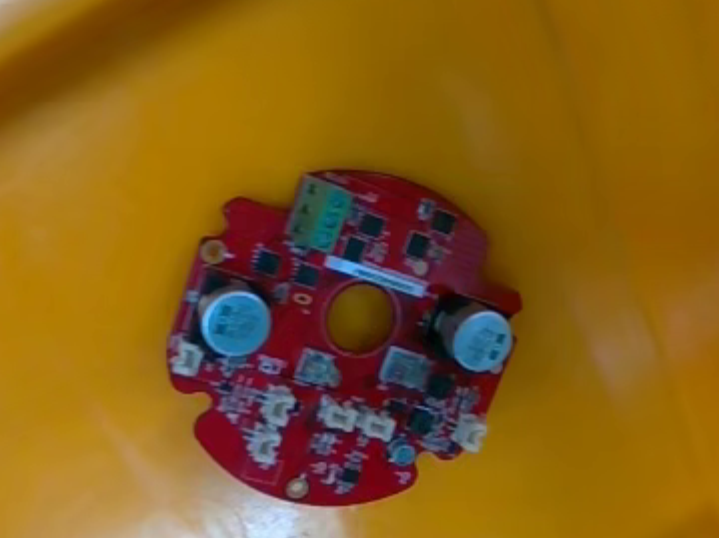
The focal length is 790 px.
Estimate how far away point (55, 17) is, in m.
0.114
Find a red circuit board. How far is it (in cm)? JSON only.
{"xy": [301, 413], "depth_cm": 20.9}
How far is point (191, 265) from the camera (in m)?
0.194
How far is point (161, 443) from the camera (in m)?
0.220
